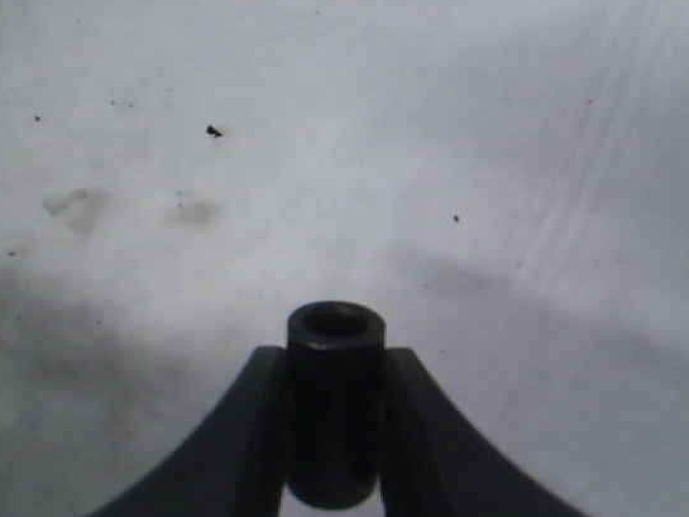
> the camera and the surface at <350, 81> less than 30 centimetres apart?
yes
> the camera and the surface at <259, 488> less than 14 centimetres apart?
yes
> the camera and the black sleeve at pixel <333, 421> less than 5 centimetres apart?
no
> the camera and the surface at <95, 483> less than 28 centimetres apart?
yes
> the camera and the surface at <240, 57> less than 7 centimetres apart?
no
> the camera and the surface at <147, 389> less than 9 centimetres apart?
no
